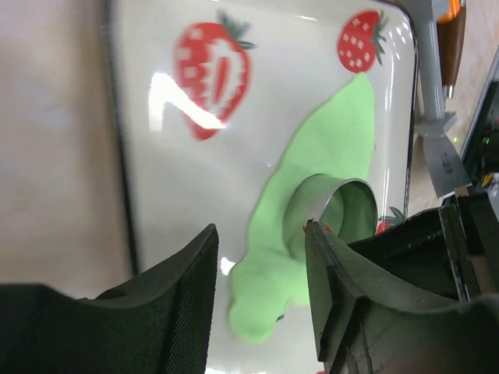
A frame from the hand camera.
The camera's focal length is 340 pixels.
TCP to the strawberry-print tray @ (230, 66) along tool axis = 9 cm
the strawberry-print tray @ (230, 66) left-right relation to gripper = left
